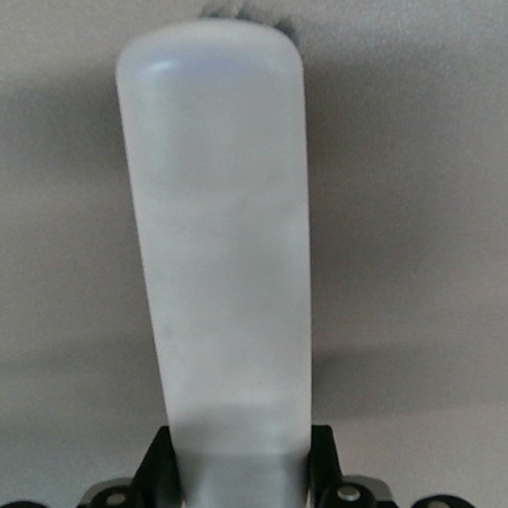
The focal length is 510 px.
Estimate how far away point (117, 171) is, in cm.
15.7
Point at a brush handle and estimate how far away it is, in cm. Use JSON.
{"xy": [212, 87], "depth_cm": 10.1}
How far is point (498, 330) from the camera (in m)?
0.171
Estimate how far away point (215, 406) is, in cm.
12.4
